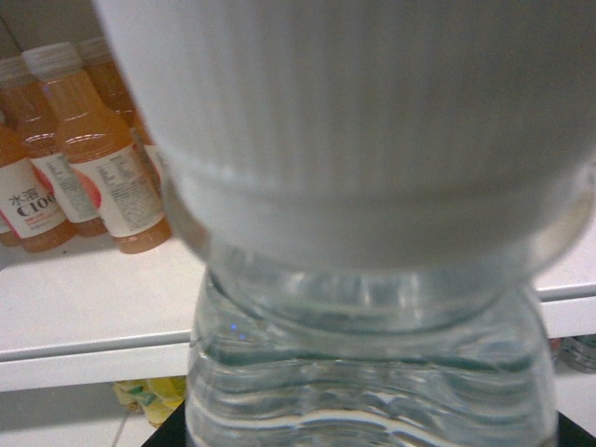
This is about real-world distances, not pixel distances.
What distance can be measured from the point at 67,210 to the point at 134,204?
12.8 centimetres

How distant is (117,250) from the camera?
0.412 metres

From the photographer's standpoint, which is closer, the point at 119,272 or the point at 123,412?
the point at 119,272

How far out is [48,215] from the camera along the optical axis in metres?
0.427

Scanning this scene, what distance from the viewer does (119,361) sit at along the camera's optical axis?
295 millimetres

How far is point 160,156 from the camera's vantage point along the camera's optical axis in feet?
1.162

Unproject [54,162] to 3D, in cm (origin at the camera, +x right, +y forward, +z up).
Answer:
(-26.9, 39.6, 7.5)

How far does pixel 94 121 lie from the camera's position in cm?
33.9

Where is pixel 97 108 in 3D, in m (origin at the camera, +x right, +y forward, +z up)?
(-0.193, 0.343, 0.116)

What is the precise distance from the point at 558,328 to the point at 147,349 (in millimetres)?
301

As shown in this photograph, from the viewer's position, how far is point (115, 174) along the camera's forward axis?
13.62 inches

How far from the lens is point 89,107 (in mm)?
341

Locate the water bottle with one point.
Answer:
[373,372]

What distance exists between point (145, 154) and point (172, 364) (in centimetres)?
20.1

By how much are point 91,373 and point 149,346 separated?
5.9 centimetres

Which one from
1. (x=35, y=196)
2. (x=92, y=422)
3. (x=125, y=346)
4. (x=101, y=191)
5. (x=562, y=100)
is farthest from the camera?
(x=92, y=422)

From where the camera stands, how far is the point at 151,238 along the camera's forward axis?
391 mm

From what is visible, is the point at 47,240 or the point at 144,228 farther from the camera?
the point at 47,240
